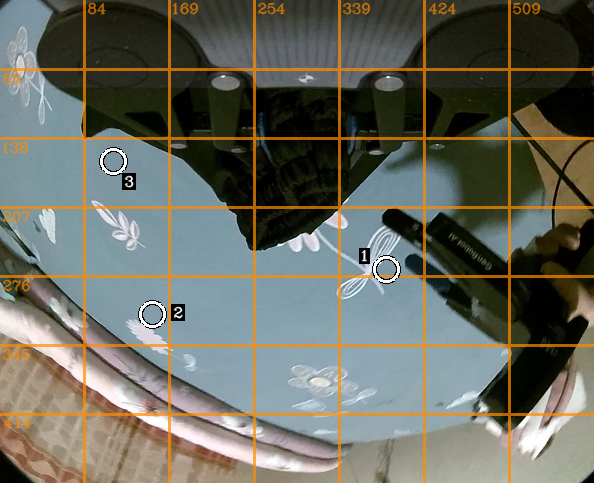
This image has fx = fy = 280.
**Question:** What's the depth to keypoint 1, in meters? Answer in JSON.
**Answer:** {"result_m": 0.362}

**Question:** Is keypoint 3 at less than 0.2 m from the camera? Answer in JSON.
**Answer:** {"result": false}

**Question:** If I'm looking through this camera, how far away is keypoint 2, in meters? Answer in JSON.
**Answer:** {"result_m": 0.553}

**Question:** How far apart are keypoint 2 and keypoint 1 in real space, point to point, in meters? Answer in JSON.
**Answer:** {"result_m": 0.525}

